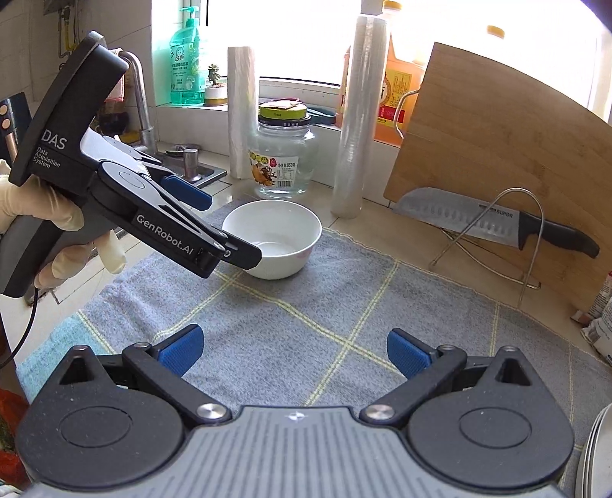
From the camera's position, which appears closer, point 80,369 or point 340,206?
point 80,369

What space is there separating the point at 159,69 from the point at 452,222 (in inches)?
30.98

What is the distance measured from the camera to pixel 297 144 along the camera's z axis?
1.325ft

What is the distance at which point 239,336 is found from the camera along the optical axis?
0.265 metres

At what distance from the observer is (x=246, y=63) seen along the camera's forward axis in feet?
1.254

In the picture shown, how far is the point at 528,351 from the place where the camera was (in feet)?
0.836

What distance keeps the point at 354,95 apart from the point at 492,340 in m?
0.350

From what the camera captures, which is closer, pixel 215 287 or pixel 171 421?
pixel 171 421

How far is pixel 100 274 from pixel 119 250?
186 millimetres

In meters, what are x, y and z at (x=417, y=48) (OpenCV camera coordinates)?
(0.184, -0.330, 0.318)

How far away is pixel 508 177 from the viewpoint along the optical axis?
0.905 ft

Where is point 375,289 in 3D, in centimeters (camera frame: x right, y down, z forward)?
(9.2, 3.2, 32.7)

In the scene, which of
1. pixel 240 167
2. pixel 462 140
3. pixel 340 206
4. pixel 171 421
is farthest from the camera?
pixel 240 167

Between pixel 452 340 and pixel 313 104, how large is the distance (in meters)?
0.526

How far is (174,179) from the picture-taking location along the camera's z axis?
23.3 cm

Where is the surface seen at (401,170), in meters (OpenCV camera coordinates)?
(0.142, -0.125, 0.356)

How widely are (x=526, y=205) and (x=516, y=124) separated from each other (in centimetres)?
10.6

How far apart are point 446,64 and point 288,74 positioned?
400 millimetres

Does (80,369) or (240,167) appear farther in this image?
(240,167)

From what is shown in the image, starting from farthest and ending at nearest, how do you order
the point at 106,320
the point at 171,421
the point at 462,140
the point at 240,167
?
the point at 240,167 → the point at 462,140 → the point at 106,320 → the point at 171,421

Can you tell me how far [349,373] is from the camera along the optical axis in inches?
9.54

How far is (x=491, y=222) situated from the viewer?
0.972ft

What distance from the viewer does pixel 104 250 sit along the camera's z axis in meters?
0.172
